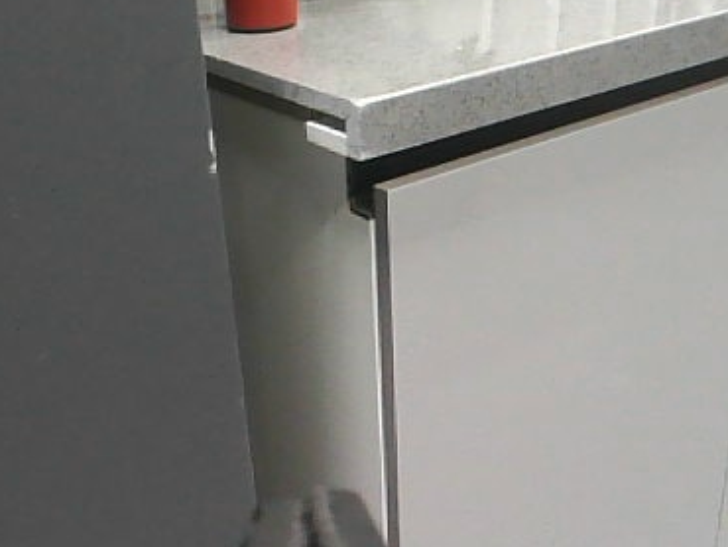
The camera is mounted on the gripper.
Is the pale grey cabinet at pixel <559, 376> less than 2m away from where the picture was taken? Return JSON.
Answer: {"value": true}
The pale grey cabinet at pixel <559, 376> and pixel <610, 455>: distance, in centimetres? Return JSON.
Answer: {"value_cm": 15}
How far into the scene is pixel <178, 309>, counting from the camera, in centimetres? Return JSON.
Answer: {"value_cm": 57}
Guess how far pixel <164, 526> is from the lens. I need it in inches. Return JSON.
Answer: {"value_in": 24}
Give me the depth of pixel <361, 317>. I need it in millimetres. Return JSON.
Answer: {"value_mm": 799}
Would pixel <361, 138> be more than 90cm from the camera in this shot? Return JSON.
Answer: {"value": false}
